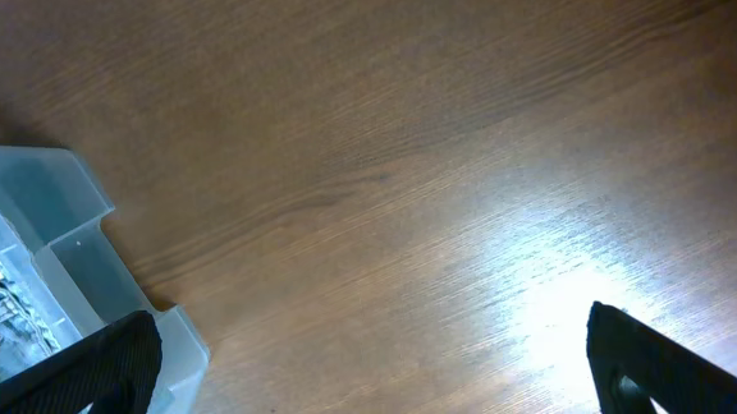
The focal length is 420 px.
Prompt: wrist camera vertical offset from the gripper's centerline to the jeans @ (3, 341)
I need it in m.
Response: In the gripper frame, the vertical correction needed to align with the jeans is 0.145 m down.

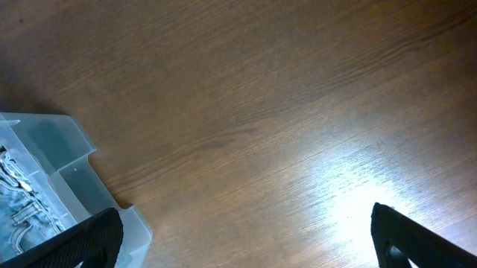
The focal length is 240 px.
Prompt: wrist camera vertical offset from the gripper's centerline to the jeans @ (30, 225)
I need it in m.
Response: In the gripper frame, the vertical correction needed to align with the jeans is 0.145 m down.

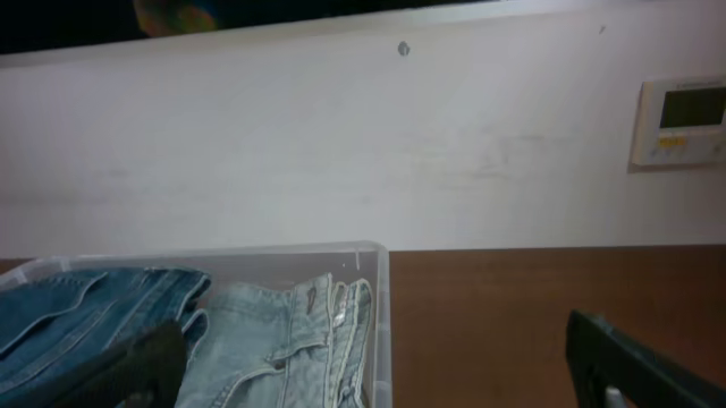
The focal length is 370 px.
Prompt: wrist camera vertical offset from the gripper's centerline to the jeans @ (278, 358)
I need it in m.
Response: In the gripper frame, the vertical correction needed to align with the jeans @ (278, 358) is 0.158 m down.

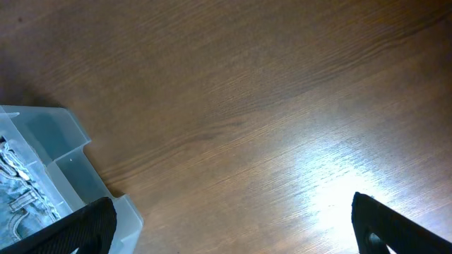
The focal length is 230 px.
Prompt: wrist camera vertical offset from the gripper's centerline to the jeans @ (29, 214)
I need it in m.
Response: In the gripper frame, the vertical correction needed to align with the jeans is 0.145 m down.

